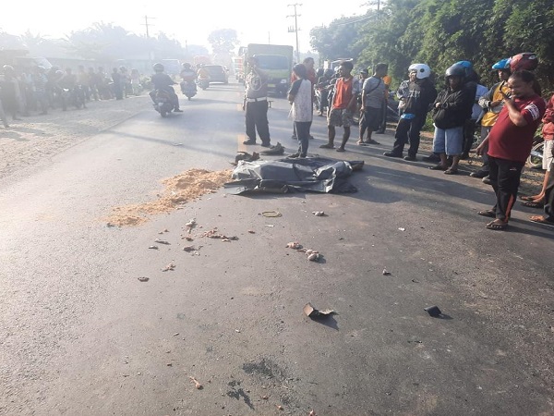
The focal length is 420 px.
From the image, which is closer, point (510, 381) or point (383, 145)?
point (510, 381)

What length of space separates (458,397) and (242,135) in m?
9.51

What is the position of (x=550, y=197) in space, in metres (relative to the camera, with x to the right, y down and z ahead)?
(3.36, -0.13, 5.15)

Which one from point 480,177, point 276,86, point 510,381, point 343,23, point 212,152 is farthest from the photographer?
point 343,23

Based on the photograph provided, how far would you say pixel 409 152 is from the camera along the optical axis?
8703 millimetres

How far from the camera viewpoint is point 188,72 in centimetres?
2193

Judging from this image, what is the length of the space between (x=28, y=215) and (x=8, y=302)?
2.22 metres

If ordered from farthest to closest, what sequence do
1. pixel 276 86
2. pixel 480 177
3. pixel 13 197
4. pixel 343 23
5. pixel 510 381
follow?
pixel 343 23 > pixel 276 86 > pixel 480 177 > pixel 13 197 > pixel 510 381

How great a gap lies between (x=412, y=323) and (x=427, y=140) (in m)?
9.42

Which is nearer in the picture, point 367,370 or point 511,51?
point 367,370

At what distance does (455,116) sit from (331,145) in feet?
10.5

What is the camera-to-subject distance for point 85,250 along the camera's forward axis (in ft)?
14.3

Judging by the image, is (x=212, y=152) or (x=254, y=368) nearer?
(x=254, y=368)

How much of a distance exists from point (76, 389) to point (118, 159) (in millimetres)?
6589

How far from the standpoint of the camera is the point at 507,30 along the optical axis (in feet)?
31.0

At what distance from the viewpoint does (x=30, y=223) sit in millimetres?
5064

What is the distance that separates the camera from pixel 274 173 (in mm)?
6658

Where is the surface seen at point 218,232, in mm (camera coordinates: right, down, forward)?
(-669, 280, 4864)

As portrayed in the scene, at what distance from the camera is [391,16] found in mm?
19690

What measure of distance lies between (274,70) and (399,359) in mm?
25262

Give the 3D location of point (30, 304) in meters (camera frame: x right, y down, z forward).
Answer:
(-1.94, 0.76, 3.38)

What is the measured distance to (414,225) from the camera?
16.9 ft

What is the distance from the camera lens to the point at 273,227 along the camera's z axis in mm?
5033
